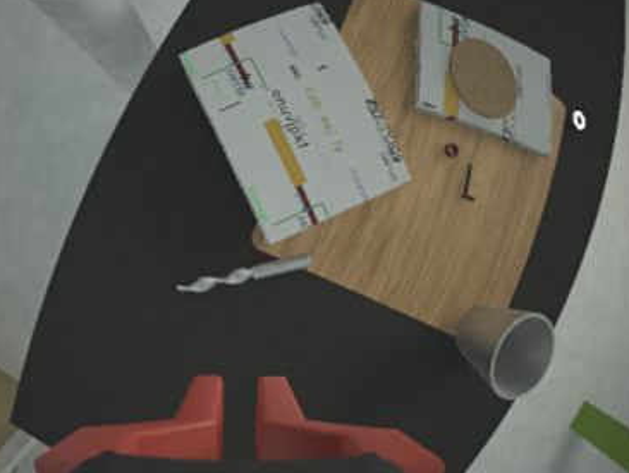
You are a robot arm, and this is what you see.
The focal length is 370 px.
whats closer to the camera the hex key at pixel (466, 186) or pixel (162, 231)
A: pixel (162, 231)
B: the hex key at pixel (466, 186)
A: pixel (162, 231)
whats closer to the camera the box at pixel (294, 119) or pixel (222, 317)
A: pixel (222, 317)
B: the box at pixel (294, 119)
B: the box at pixel (294, 119)
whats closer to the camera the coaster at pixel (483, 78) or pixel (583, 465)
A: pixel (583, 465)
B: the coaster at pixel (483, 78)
B: the coaster at pixel (483, 78)
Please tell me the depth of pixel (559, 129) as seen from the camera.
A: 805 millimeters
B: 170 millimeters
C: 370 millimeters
C: 370 millimeters
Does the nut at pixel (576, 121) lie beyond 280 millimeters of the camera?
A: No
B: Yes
B: Yes
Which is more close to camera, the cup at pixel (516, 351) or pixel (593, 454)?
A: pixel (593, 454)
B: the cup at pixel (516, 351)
B: the cup at pixel (516, 351)
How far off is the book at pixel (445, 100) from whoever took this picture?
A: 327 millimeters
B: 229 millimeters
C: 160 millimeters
A: 327 millimeters
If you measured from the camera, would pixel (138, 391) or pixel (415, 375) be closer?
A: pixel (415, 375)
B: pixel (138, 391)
B: pixel (138, 391)
